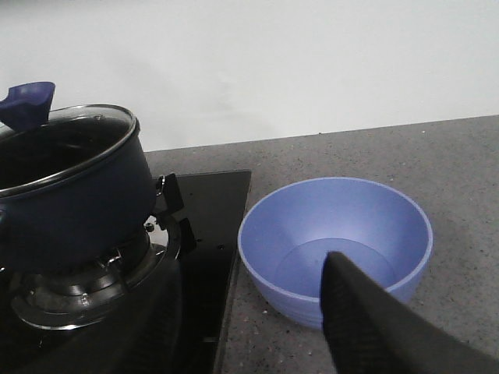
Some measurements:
Suppose the photo fades out column by column, beginning on the left. Is the pot @ (79, 190) gone before the middle of the picture? -> yes
Would moving the gripper left in the camera's view bring it closer to the lid? -> yes
